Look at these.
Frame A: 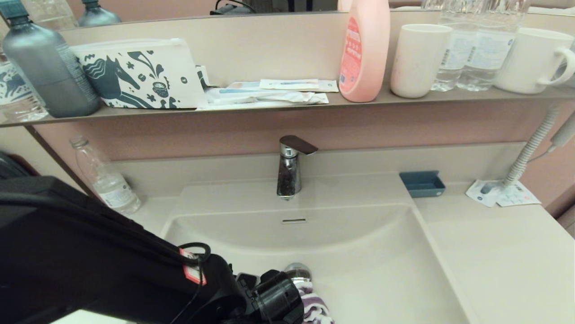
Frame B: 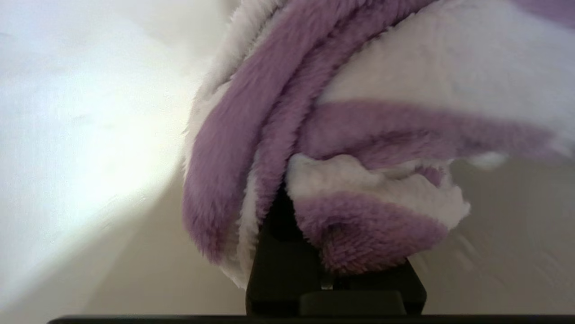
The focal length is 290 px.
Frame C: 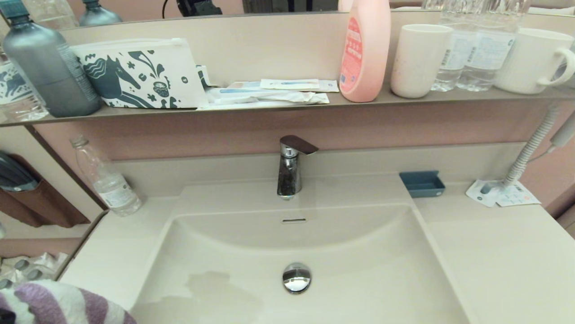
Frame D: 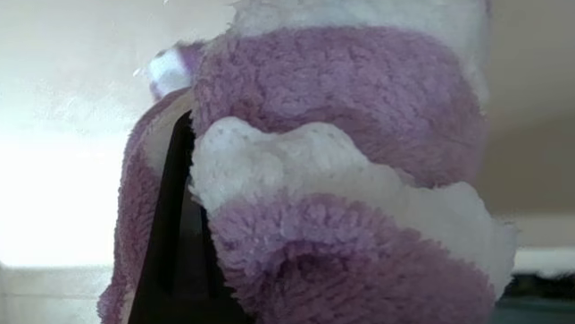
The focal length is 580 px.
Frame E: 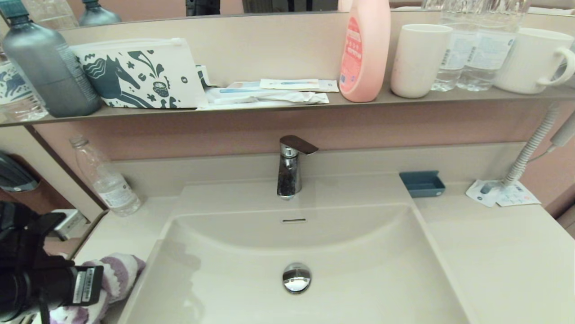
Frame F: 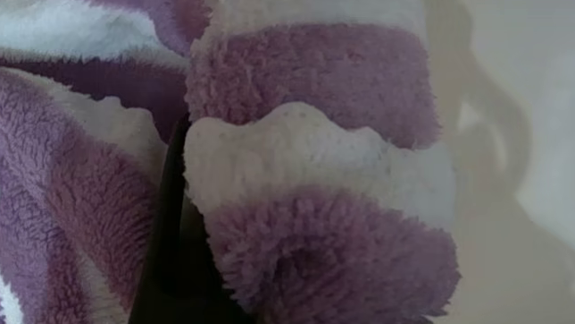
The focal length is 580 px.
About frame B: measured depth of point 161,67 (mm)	154
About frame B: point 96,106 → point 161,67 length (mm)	41
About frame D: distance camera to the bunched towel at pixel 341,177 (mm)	85
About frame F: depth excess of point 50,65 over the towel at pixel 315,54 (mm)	82
